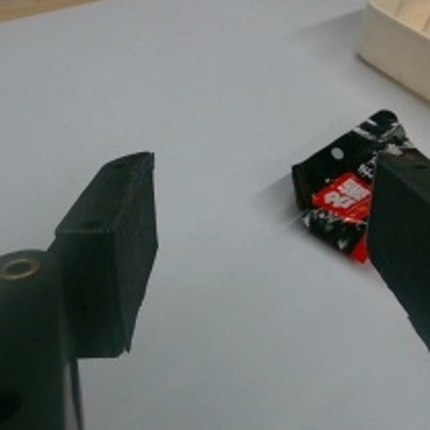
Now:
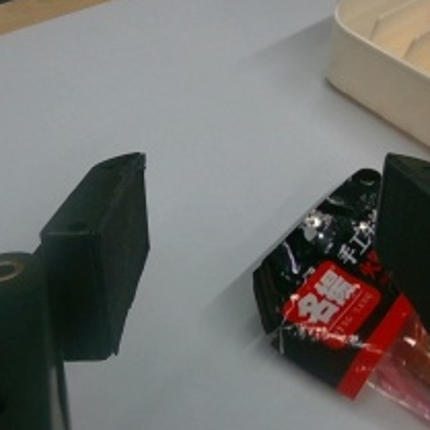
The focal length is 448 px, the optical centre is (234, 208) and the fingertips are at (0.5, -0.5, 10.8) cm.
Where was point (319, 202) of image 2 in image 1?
[346, 132]
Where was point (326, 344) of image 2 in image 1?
[344, 224]
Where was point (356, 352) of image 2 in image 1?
[366, 230]
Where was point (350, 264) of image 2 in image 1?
[367, 178]
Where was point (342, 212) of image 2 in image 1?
[363, 143]
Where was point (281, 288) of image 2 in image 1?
[312, 185]
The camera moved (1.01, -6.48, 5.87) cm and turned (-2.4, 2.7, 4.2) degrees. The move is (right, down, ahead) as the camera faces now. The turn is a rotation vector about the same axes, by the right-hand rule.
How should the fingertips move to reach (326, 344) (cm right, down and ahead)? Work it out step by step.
In image 1: (344, 224)
Lens distortion: small
Without the rotation = (344, 224) rotated by (2.4, -2.7, -4.2) degrees = (322, 198)
Shift in y = 198 - 344 = -146 px
Pixels from centre = 198 - 208 = -10 px
Depth = (focal length × move down - pixels from centre × move ahead) / shift = (448 × (-6.48) - (-10) × 5.87) / (-146) = (-2903.04 - (-58.7)) / (-146) = -2844.34 / (-146) = 19.5 cm
Right of the camera = (x - centre x) × depth / focal length = (326 - 234) × 19.5 / 448 = 4.0 cm
Down from the camera = (y - centre y) × depth / focal length = (344 - 208) × 19.5 / 448 = 5.9 cm
From the fingertips = (right, down, depth) - fingertips = (4.0, 5.9, 19.5) - (0.5, -0.5, 10.8) = (3.5, 6.4, 8.7) cm
Between the fingers? no
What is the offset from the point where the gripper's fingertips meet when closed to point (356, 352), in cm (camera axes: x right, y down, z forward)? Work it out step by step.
In image 1: (366, 230)
Lens distortion: small
Without the rotation = (366, 230) rotated by (2.4, -2.7, -4.2) degrees = (344, 202)
Shift in y = 202 - 352 = -150 px
Pixels from centre = 202 - 208 = -6 px
Depth = (focal length × move down - pixels from centre × move ahead) / shift = (448 × (-6.48) - (-6) × 5.87) / (-150) = (-2903.04 - (-35.22)) / (-150) = -2867.82 / (-150) = 19.1 cm
Right of the camera = (x - centre x) × depth / focal length = (356 - 234) × 19.1 / 448 = 5.2 cm
Down from the camera = (y - centre y) × depth / focal length = (352 - 208) × 19.1 / 448 = 6.1 cm
From the fingertips = (right, down, depth) - fingertips = (5.2, 6.1, 19.1) - (0.5, -0.5, 10.8) = (4.7, 6.6, 8.3) cm
Between the fingers? no
